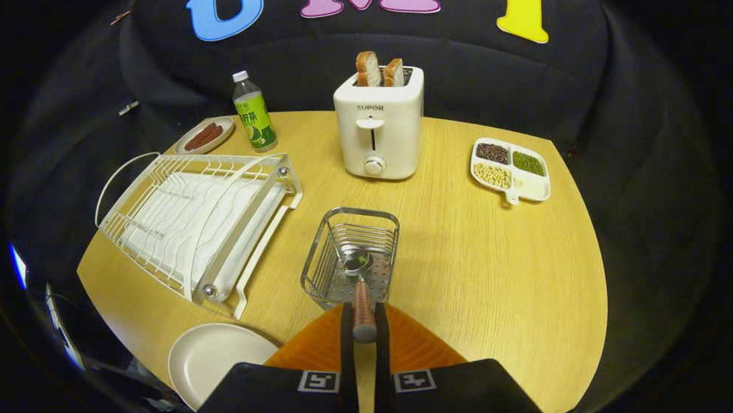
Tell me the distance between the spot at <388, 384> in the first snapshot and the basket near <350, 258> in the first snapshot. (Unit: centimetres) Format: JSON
{"answer_cm": 21.0}
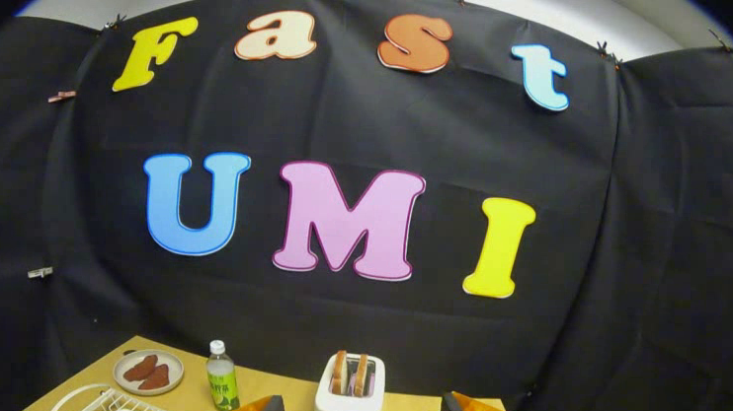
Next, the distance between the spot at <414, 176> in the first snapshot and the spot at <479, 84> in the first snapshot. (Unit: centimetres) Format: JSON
{"answer_cm": 40.4}
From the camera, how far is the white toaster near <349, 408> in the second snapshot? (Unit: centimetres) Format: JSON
{"answer_cm": 43.1}
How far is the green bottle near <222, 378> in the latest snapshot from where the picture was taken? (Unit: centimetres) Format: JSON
{"answer_cm": 49.6}
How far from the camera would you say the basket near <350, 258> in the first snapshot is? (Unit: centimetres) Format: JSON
{"answer_cm": 27.1}
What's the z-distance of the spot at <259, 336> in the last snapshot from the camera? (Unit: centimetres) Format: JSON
{"answer_cm": 77.9}
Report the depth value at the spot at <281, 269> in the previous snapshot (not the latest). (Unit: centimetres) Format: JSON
{"answer_cm": 28.9}
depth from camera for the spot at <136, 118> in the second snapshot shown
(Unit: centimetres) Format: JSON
{"answer_cm": 76.3}
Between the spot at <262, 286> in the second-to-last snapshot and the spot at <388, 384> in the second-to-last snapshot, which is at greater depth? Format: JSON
{"answer": "spot at <262, 286> in the second-to-last snapshot"}
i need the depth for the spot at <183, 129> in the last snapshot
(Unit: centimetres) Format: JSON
{"answer_cm": 76.7}
